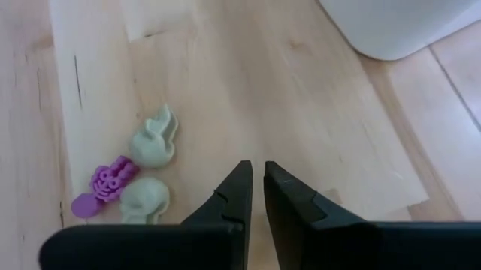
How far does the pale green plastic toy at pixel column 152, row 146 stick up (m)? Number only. 0.016
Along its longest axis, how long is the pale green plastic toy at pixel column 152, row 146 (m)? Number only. 0.030
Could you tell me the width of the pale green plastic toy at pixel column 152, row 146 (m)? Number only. 0.019
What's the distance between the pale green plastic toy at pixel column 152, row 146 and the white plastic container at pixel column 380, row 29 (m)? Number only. 0.144
